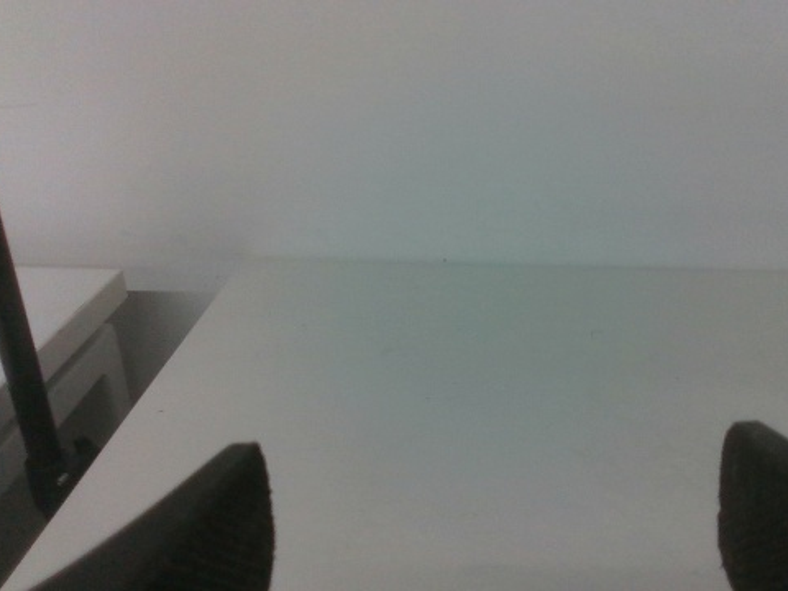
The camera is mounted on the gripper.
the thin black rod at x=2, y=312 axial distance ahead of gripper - 11.8 in
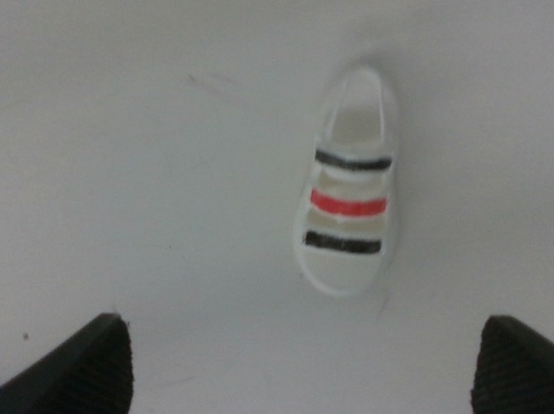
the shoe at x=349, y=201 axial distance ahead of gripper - 7.0 in
